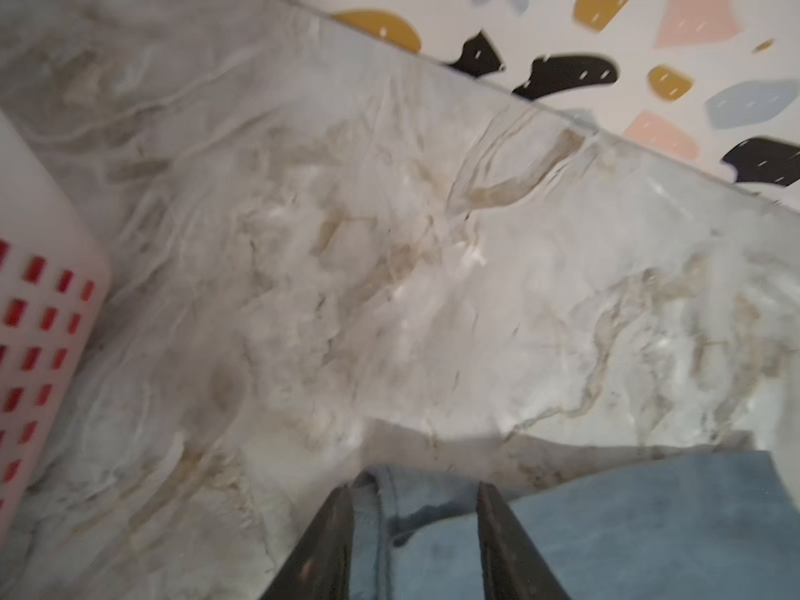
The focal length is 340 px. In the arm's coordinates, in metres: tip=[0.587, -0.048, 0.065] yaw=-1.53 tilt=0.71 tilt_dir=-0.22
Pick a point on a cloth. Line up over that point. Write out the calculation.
Cloth: at (681, 528)
Where the gripper would land: (390, 472)
Offset right in the image ~ 0.140 m
Offset up in the image ~ -0.030 m
Image right, in the arm's axes = (cos(yaw), sin(yaw)) = (cos(-1.53), sin(-1.53)) = (0.041, -0.999)
Image up, in the arm's axes = (-sin(yaw), cos(yaw)) = (0.999, 0.041)
Move = offset right * image right + offset up * image up = 0.140 * (0.041, -0.999) + (-0.030) * (0.999, 0.041) = (-0.024, -0.141) m
Target = tip + move = (0.587, -0.048) + (-0.024, -0.141) = (0.563, -0.189) m
Distance to move = sqrt((-0.024)**2 + (-0.141)**2) = 0.143 m
Already lined up (within 0.02 m)? 0.143 >= 0.02, so no
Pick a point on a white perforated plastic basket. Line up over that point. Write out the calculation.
White perforated plastic basket: at (24, 261)
Where the gripper would land: (390, 472)
Offset right in the image ~ -0.100 m
Offset up in the image ~ 0.061 m
Image right, in the arm's axes = (cos(yaw), sin(yaw)) = (cos(-1.53), sin(-1.53)) = (0.041, -0.999)
Image up, in the arm's axes = (-sin(yaw), cos(yaw)) = (0.999, 0.041)
Move = offset right * image right + offset up * image up = -0.100 * (0.041, -0.999) + 0.061 * (0.999, 0.041) = (0.057, 0.102) m
Target = tip + move = (0.587, -0.048) + (0.057, 0.102) = (0.644, 0.054) m
Distance to move = sqrt(0.057**2 + 0.102**2) = 0.117 m
Already lined up (within 0.02 m)? 0.117 >= 0.02, so no
